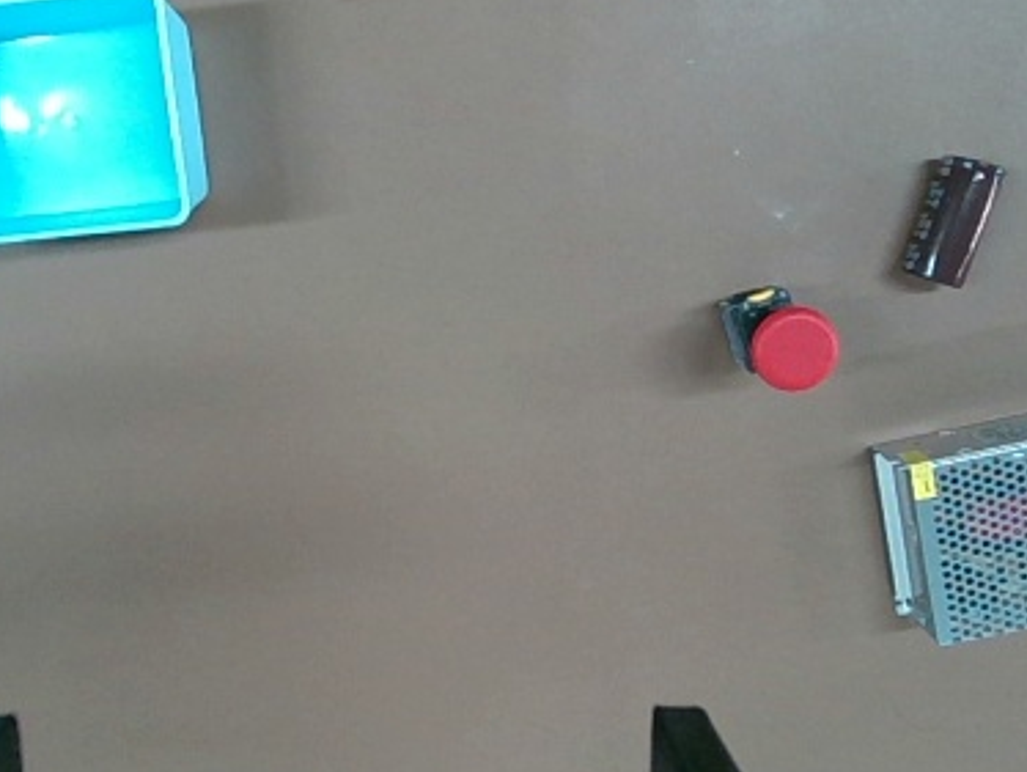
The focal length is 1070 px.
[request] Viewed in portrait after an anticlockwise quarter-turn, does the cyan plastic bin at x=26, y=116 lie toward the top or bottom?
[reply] Bottom.
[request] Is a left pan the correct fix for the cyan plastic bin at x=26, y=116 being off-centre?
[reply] Yes.
